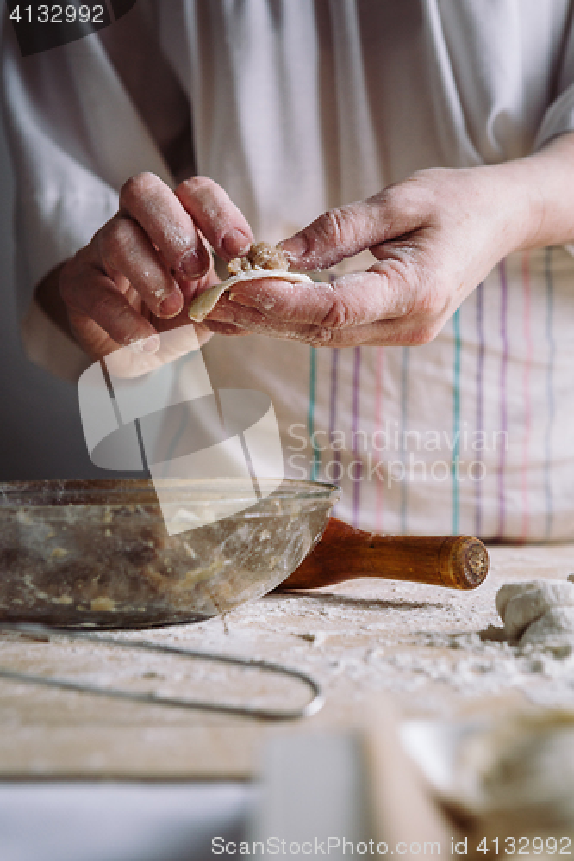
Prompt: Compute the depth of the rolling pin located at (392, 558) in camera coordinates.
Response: Somewhere near 56.1 cm.

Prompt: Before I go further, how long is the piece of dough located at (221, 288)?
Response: 7.3 cm or so.

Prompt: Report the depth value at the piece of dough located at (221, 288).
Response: Estimated at 57.7 cm.

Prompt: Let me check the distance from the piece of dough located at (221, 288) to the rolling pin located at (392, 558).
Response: Just about 18.6 cm.

